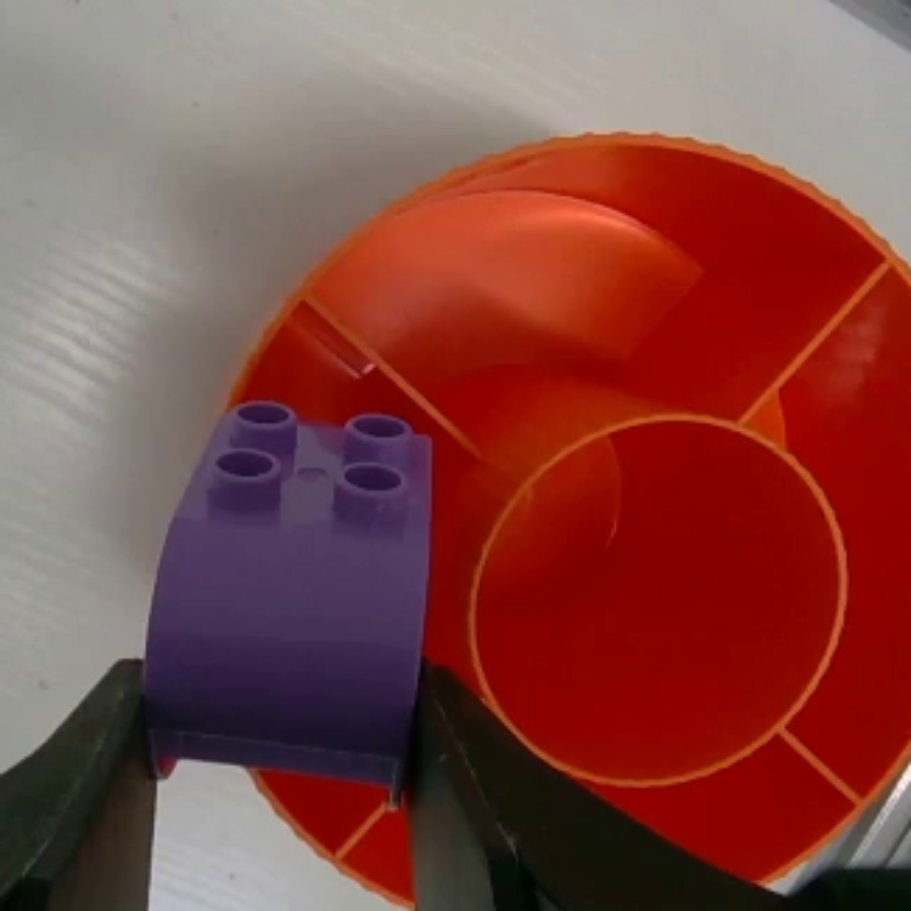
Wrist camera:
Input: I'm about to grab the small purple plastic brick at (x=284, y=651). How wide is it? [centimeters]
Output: My estimate is 3.2 cm.
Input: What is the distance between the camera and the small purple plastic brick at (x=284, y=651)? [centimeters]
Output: 12.8 cm, roughly.
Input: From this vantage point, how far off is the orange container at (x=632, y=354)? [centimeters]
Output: Maybe 25.6 cm.
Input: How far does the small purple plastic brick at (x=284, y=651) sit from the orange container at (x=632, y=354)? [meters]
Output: That's roughly 0.160 m.
